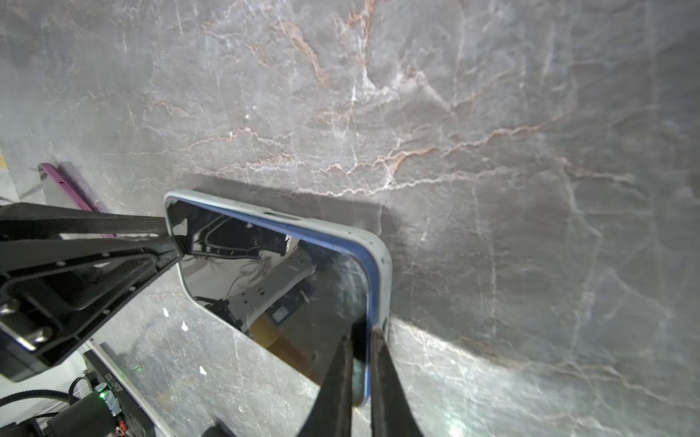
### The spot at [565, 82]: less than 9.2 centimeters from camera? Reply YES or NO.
YES

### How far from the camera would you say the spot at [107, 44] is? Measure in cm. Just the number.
16.4

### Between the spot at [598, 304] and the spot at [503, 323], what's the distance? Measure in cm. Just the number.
2.6

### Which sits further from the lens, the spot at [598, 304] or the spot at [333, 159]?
spot at [333, 159]

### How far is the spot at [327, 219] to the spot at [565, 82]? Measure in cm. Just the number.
8.9

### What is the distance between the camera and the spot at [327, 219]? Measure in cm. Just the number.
11.0

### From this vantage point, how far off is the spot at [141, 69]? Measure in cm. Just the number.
15.2

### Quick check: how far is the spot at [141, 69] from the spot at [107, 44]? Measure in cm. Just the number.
4.2

